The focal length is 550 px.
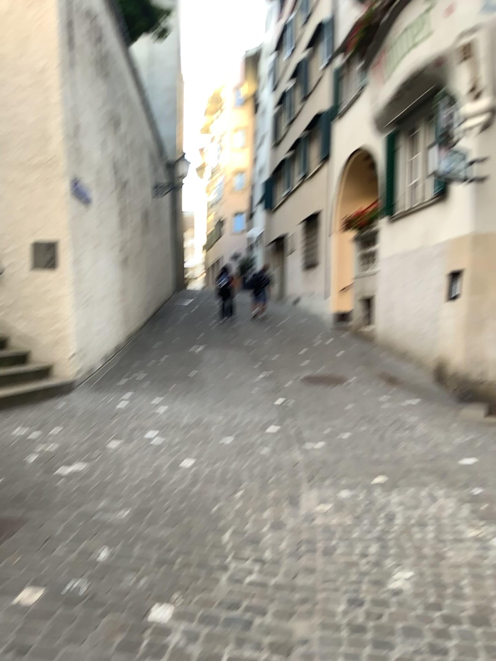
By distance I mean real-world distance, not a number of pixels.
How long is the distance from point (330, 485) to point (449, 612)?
1.52 m

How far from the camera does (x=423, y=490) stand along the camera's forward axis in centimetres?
375

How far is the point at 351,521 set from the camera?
131 inches

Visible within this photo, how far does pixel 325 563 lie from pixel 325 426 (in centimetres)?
217

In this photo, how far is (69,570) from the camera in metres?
2.57

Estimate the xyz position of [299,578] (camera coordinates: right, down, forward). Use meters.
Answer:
(0.25, 1.22, 2.63)

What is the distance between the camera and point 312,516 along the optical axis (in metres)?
3.37

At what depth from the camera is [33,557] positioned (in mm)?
2678

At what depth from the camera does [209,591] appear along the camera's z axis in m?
2.48

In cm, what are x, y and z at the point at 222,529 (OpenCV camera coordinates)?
(-14, 118, 314)

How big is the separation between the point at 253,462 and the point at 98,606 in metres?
2.02

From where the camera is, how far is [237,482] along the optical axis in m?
3.82

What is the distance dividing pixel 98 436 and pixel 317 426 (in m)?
1.97

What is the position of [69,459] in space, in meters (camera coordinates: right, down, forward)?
(-1.36, 1.05, 4.21)

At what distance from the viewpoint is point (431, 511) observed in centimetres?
344

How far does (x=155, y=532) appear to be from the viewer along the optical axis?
9.94 ft
